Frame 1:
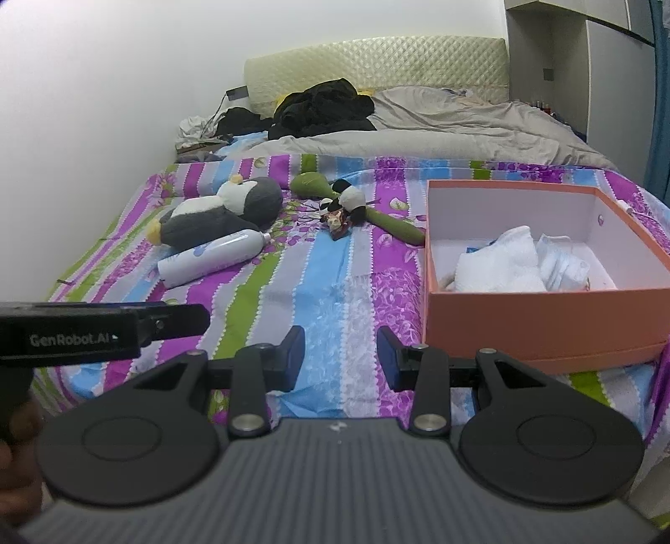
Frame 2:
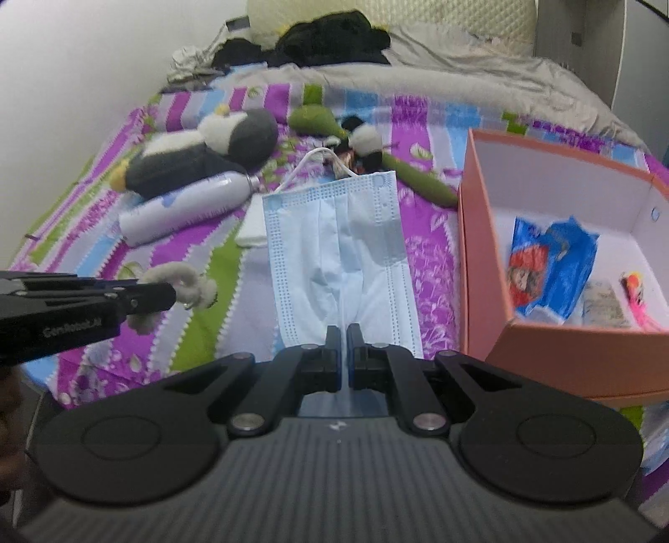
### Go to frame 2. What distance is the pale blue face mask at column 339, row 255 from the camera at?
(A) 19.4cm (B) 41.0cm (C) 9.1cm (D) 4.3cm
A

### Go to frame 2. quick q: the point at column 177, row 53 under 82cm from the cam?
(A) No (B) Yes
A

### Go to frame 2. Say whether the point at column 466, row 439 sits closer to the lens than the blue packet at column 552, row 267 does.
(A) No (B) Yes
B

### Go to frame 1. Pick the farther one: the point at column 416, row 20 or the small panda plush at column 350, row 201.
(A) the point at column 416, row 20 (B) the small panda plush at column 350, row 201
A

